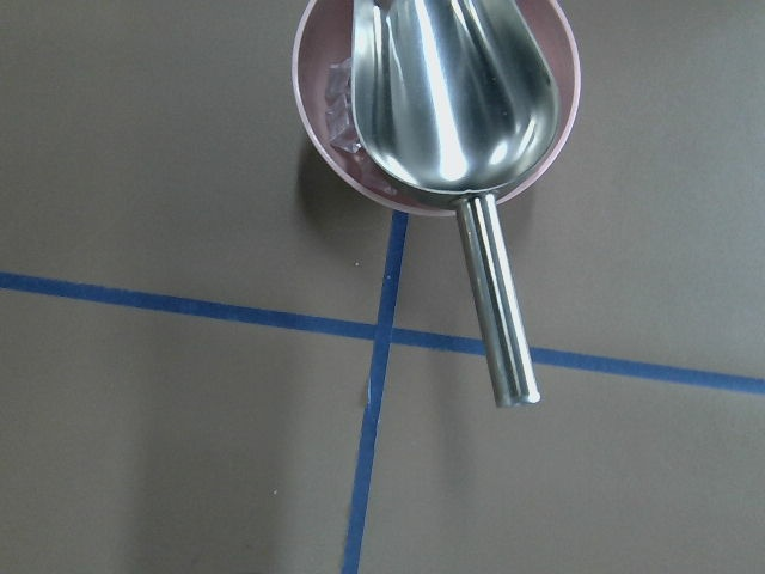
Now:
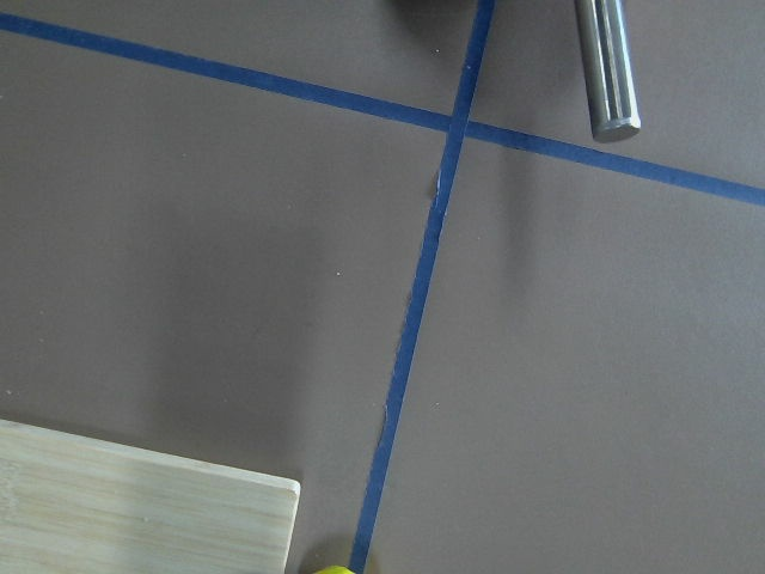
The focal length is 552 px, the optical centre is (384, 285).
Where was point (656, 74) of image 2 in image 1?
[570, 267]
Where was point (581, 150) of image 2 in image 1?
hidden
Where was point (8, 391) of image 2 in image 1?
out of view
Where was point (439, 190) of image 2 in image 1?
[370, 399]
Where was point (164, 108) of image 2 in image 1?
[89, 342]
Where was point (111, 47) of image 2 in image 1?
[34, 286]
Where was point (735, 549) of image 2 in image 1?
out of view
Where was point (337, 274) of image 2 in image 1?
[274, 493]
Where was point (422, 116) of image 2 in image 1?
[347, 327]
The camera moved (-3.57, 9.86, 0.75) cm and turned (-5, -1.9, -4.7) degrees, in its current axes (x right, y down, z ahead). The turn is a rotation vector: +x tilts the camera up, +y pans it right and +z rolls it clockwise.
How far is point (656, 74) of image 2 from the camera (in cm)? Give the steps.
In image 1: (570, 267)
Lens distortion: small
With the camera's turn undone = (570, 267) rotated by (5, 1.9, 4.7) degrees = (595, 234)
Shift in y = 234 − 74 = 160 px
Pixels from centre = 234 − 285 = -51 px
Depth = (focal length × move down − pixels from centre × move ahead) ÷ shift = (552 × 9.86 − (-51) × 0.75) ÷ 160 = (5442.72 − (-38.25)) ÷ 160 = 5480.97 ÷ 160 = 34.3 cm
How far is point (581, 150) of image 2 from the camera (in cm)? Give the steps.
In image 1: hidden, so can't triangulate
Depth by eye ≈ 34.2 cm
